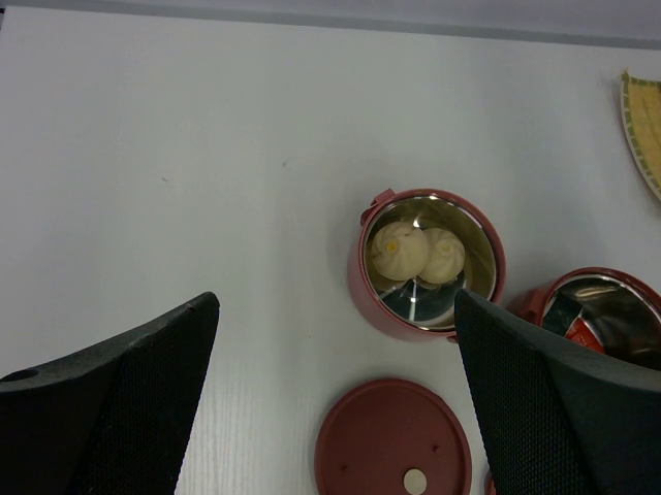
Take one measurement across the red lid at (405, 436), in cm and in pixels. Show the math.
Real span ≈ 14.0 cm
Edges: (318, 436), (465, 436)
Span in pixels = 465 - 318 = 147 px
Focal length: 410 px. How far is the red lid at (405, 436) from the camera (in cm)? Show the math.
Distance = focal length × real span / span in pixels = 410 × 14.0 / 147 = 39.0 cm
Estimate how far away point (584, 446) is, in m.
0.070
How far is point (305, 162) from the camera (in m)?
0.463
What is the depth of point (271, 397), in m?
0.382
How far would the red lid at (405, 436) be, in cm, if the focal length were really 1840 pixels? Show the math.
Distance = focal length × real span / span in pixels = 1840 × 14.0 / 147 = 175.2 cm
